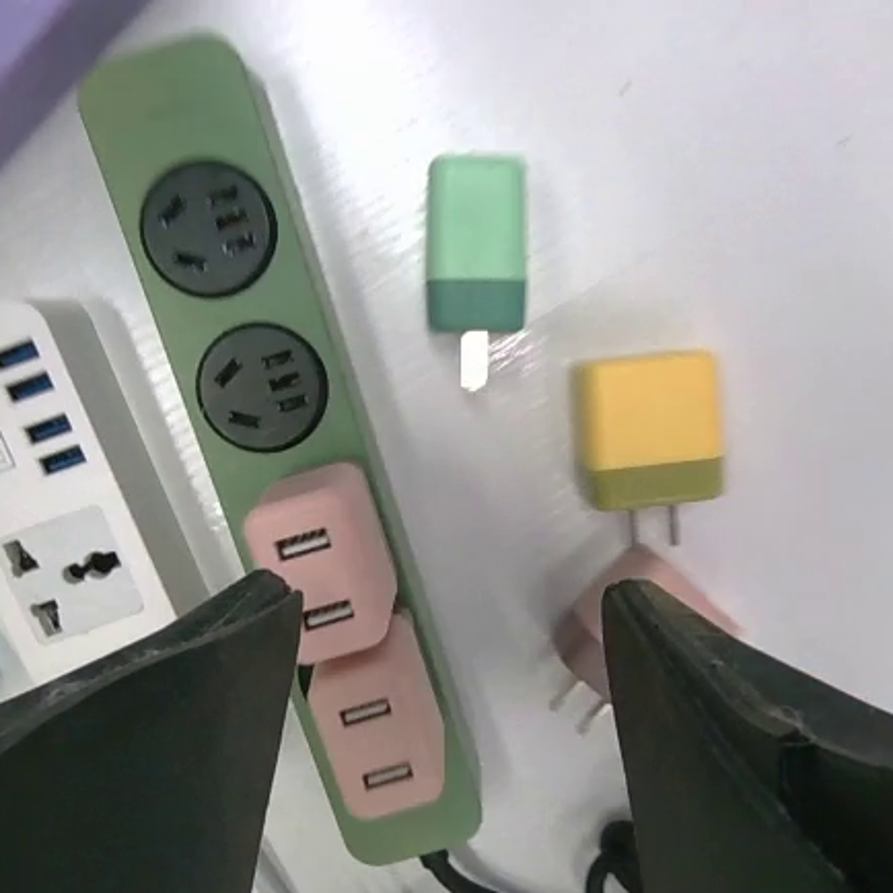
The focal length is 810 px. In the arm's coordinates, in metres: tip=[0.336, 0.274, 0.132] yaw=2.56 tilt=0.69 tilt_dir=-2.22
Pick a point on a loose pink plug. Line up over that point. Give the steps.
Loose pink plug: pixel (585, 634)
Spot straight below the gripper: (433, 479)
Gap right in the image ≈ 0.047 m
Gap up in the image ≈ -0.046 m
Image right, in the arm's axes = (cos(yaw), sin(yaw)) = (cos(2.56), sin(2.56)) = (-0.836, 0.549)
Image up, in the arm's axes = (-sin(yaw), cos(yaw)) = (-0.549, -0.836)
Move = gap right × image right + gap up × image up = 0.047 × (-0.836, 0.549) + (-0.046) × (-0.549, -0.836) = (-0.014, 0.064) m
Target = tip + move = (0.336, 0.274) + (-0.014, 0.064) = (0.322, 0.338) m
Distance to move = √((-0.014)² + 0.064²) = 0.066 m
Lined up before the move (within 0.02 m)? 0.066 ≥ 0.02, so no
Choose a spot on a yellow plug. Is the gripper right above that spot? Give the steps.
Yellow plug: pixel (647, 426)
Spot straight below the gripper: (433, 479)
Gap right in the image ≈ 0.061 m
Gap up in the image ≈ 0.020 m
Image right, in the arm's axes = (cos(yaw), sin(yaw)) = (cos(2.56), sin(2.56)) = (-0.836, 0.549)
Image up, in the arm's axes = (-sin(yaw), cos(yaw)) = (-0.549, -0.836)
Move = gap right × image right + gap up × image up = 0.061 × (-0.836, 0.549) + 0.020 × (-0.549, -0.836) = (-0.062, 0.017) m
Target = tip + move = (0.336, 0.274) + (-0.062, 0.017) = (0.274, 0.291) m
Distance to move = √((-0.062)² + 0.017²) = 0.064 m
Lined up (within 0.02 m)? 0.064 ≥ 0.02, so no
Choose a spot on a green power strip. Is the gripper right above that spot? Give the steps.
Green power strip: pixel (233, 309)
Spot straight below the gripper: (433, 479)
Gap right in the image ≈ -0.056 m
Gap up in the image ≈ 0.053 m
Image right, in the arm's axes = (cos(yaw), sin(yaw)) = (cos(2.56), sin(2.56)) = (-0.836, 0.549)
Image up, in the arm's axes = (-sin(yaw), cos(yaw)) = (-0.549, -0.836)
Move = gap right × image right + gap up × image up = -0.056 × (-0.836, 0.549) + 0.053 × (-0.549, -0.836) = (0.018, -0.075) m
Target = tip + move = (0.336, 0.274) + (0.018, -0.075) = (0.354, 0.199) m
Distance to move = √(0.018² + (-0.075)²) = 0.077 m
Lined up (within 0.02 m)? 0.077 ≥ 0.02, so no
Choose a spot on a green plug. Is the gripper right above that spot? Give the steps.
Green plug: pixel (476, 241)
Spot straight below the gripper: (433, 479)
Gap right in the image ≈ 0.009 m
Gap up in the image ≈ 0.070 m
Image right, in the arm's axes = (cos(yaw), sin(yaw)) = (cos(2.56), sin(2.56)) = (-0.836, 0.549)
Image up, in the arm's axes = (-sin(yaw), cos(yaw)) = (-0.549, -0.836)
Move = gap right × image right + gap up × image up = 0.009 × (-0.836, 0.549) + 0.070 × (-0.549, -0.836) = (-0.046, -0.054) m
Target = tip + move = (0.336, 0.274) + (-0.046, -0.054) = (0.290, 0.220) m
Distance to move = √((-0.046)² + (-0.054)²) = 0.071 m
Lined up (within 0.02 m)? 0.071 ≥ 0.02, so no
